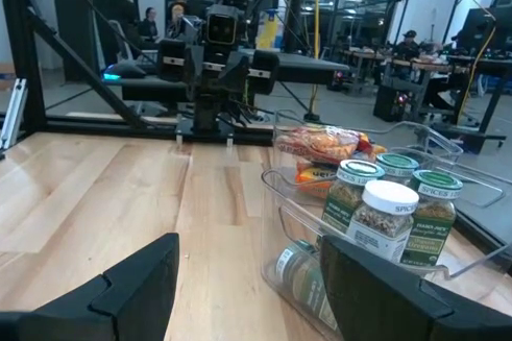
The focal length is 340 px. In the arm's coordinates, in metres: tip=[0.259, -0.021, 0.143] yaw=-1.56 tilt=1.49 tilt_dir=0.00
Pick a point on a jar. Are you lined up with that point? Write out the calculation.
Jar: pixel (380, 225)
Going straight down, the gripper lands: below the image
Offset right in the image ≈ 0.121 m
Offset up in the image ≈ 0.140 m
Image right, in the arm's axes = (cos(yaw), sin(yaw)) = (cos(-1.56), sin(-1.56)) = (0.011, -1.000)
Image up, in the arm's axes = (-sin(yaw), cos(yaw)) = (1.000, 0.011)
Move = offset right * image right + offset up * image up = 0.121 * (0.011, -1.000) + 0.140 * (1.000, 0.011) = (0.141, -0.119) m
New position = tip + move = (0.259, -0.021) + (0.141, -0.119) = (0.400, -0.140) m
Length of the move = sqrt(0.141^2 + (-0.119)^2) = 0.185 m
Lined up (within 0.02 m)? 0.185 >= 0.02, so no
